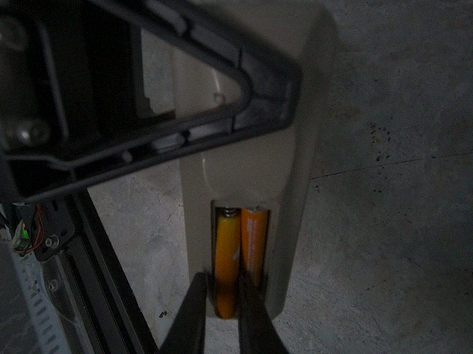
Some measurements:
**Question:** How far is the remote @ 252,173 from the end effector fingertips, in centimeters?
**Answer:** approximately 5.4 cm

